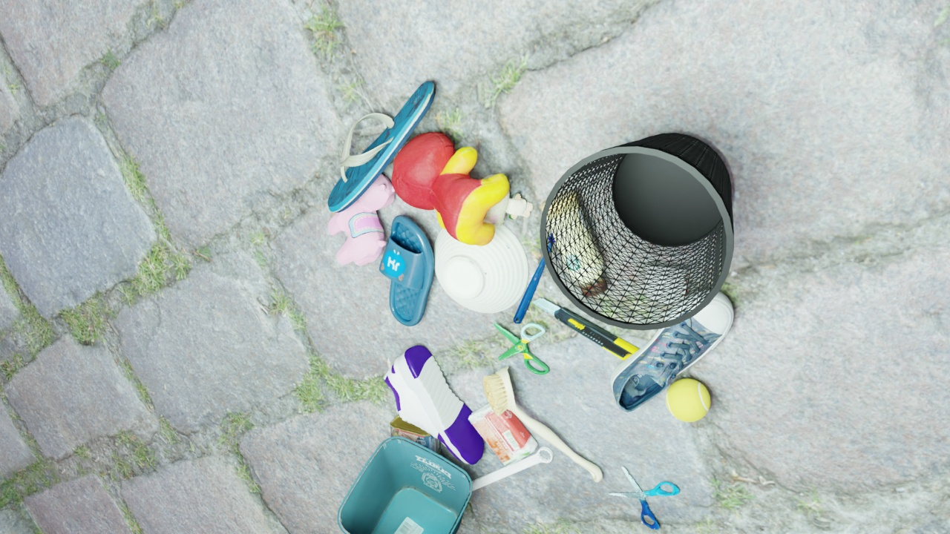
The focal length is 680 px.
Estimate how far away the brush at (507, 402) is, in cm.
118.3
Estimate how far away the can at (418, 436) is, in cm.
132.4
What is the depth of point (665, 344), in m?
0.965
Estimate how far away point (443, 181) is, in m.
1.002
